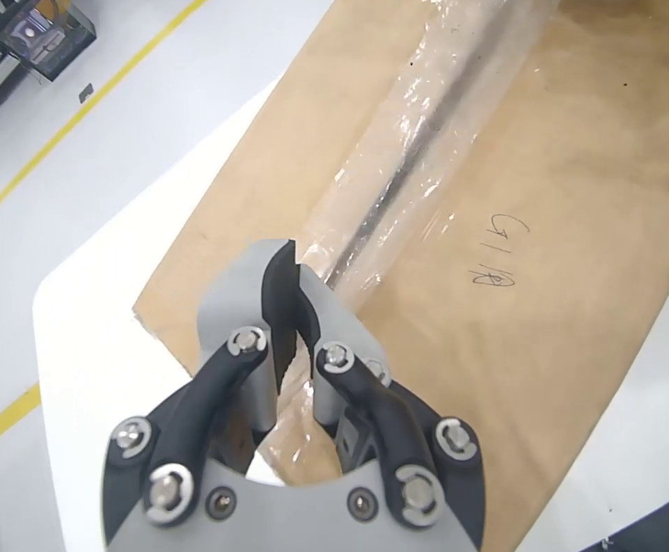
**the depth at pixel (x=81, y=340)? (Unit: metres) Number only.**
0.45

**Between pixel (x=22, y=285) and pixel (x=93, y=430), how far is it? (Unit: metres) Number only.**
1.70

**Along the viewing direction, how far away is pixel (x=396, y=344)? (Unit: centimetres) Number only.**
16

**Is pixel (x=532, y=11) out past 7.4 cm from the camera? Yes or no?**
yes

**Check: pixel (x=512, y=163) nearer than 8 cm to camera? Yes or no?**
no

